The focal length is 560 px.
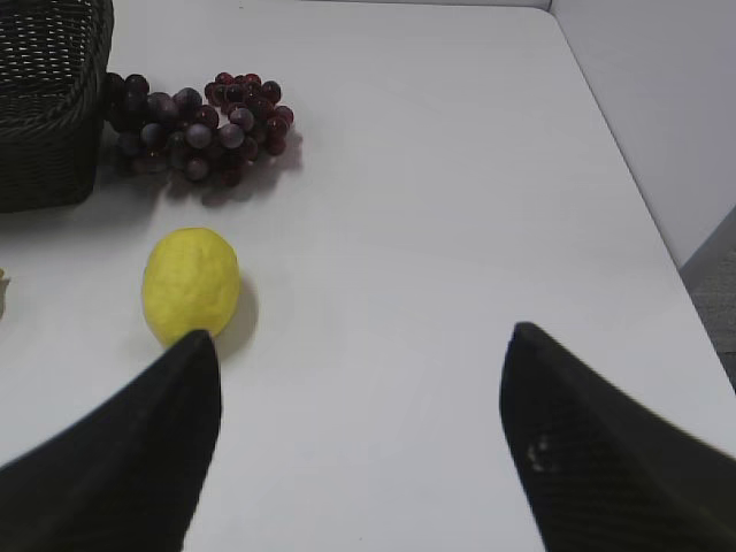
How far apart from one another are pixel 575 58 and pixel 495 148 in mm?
198

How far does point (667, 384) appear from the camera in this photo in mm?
379

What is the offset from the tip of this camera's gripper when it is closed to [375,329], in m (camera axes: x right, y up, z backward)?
(0.005, -0.027, -0.278)

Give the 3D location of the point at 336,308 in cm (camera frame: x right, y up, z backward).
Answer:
(-2.5, -3.9, -40.9)

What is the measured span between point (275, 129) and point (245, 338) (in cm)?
18.2

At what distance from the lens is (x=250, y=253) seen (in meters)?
0.440

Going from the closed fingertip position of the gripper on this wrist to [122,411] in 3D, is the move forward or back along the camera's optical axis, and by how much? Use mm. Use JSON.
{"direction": "back", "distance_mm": 37}

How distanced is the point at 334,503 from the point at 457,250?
0.685ft

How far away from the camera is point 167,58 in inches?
23.11

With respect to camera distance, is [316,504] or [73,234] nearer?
[316,504]

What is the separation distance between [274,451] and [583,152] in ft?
1.248

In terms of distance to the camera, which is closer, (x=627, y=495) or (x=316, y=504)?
(x=627, y=495)

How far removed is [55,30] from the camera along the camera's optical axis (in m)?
0.521

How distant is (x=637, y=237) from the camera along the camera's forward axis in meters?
0.461

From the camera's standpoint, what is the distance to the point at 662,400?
1.219 ft

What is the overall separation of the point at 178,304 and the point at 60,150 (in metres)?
0.151

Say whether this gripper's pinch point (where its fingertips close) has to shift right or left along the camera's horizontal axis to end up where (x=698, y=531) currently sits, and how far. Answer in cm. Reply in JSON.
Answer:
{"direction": "right", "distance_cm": 3.6}

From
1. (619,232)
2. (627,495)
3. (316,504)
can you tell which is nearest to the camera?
(627,495)

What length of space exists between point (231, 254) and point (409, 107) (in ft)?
0.875

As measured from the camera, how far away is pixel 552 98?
580 mm

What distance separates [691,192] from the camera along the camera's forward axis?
436 mm

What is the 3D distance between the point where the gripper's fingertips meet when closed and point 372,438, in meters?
0.247

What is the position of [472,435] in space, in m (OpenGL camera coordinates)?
(0.063, -0.113, -0.354)

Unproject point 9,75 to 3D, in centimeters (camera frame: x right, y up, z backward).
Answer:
(-33.7, 16.8, -53.0)

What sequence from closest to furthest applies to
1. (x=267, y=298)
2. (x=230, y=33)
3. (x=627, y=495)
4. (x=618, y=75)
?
(x=627, y=495)
(x=267, y=298)
(x=618, y=75)
(x=230, y=33)

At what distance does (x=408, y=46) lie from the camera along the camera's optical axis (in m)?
0.629

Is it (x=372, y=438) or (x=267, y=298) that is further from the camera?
(x=267, y=298)
